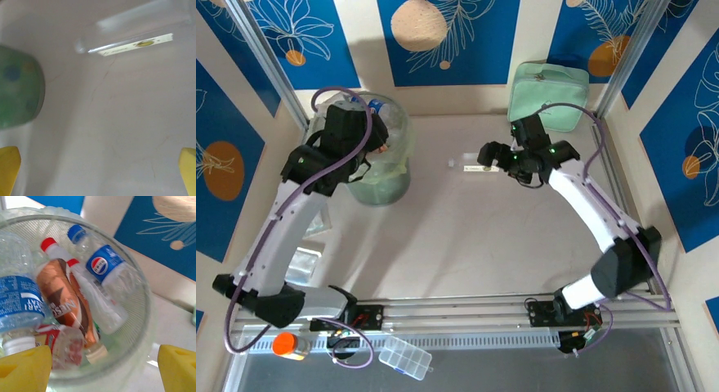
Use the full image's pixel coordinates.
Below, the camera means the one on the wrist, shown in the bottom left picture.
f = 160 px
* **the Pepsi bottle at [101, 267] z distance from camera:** 0.248 meters
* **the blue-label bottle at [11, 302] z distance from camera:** 0.166 meters
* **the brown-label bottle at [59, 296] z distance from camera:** 0.218 meters
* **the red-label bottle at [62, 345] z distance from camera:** 0.188 meters
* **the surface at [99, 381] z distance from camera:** 0.169 meters
